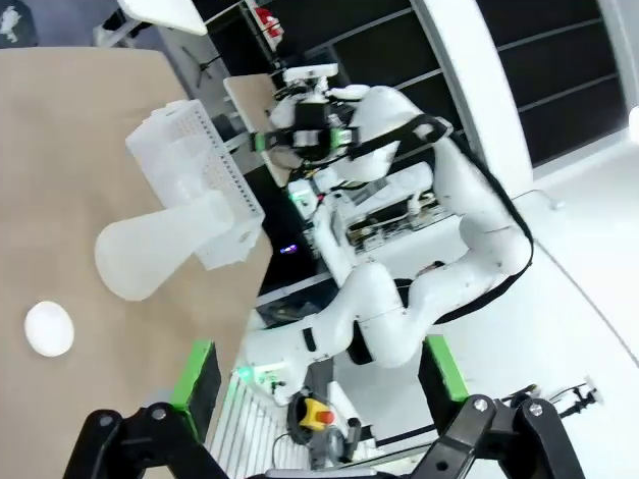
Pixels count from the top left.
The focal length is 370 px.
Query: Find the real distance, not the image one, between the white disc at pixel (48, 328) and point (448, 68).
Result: 499 centimeters.
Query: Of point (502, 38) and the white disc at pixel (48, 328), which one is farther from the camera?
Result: Point (502, 38).
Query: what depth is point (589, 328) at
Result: 242 centimeters.
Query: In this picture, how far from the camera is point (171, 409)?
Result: 10 centimeters.
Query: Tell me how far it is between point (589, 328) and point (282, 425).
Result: 281 centimeters.
